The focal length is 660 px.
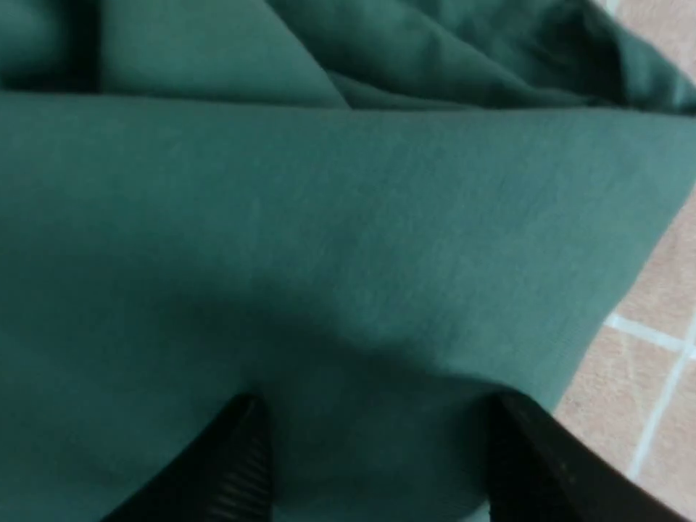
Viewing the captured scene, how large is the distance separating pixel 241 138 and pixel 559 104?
2.43 inches

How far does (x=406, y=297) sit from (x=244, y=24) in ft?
0.18

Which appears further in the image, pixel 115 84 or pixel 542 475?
pixel 115 84

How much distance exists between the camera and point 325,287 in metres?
0.11

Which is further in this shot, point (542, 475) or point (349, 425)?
point (349, 425)

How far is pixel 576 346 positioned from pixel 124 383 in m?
0.08

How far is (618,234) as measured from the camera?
12.1cm

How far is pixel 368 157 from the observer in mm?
109

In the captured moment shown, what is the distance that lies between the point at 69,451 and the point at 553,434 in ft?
0.28

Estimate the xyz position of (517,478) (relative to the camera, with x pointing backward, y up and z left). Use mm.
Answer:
(-100, -33, -26)

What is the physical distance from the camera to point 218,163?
0.11 metres

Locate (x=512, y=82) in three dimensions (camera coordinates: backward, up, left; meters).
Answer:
(-0.127, 0.034, -0.032)

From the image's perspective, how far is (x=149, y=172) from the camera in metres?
0.11

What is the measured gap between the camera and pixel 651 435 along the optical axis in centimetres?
15.4

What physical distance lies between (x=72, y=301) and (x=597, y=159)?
0.10 m

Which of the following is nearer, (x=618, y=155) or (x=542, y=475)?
(x=542, y=475)

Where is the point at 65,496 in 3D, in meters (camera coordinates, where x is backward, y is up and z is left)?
(-0.122, -0.043, 0.052)

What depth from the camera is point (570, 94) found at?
0.423 ft

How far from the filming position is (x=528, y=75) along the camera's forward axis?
5.22 inches

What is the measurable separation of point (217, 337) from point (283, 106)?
4.2 cm

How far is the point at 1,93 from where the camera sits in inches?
4.35
